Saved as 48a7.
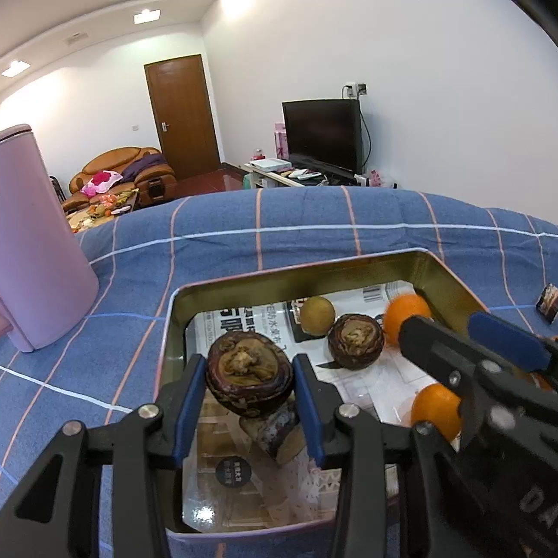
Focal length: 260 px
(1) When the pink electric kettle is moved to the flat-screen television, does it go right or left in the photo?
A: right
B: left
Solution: A
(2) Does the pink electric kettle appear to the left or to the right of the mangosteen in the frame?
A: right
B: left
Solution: B
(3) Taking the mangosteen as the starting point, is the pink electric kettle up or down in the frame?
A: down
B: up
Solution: B
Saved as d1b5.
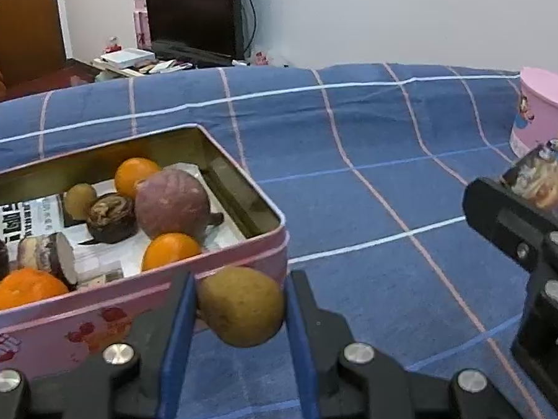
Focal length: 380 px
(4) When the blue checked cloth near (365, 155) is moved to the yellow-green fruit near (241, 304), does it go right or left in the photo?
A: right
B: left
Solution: B
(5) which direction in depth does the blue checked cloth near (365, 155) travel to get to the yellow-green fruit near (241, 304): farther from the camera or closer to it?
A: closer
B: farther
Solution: A
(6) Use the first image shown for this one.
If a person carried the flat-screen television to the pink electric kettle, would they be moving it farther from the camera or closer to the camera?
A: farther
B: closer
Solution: B
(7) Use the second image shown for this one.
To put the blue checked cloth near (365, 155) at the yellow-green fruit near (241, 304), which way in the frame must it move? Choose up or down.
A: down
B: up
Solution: A
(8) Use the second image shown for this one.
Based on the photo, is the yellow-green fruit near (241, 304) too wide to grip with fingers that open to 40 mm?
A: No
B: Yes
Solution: A
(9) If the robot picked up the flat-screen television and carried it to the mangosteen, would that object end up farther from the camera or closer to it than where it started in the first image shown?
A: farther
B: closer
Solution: B
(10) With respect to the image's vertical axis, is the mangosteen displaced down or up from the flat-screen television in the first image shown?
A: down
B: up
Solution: A
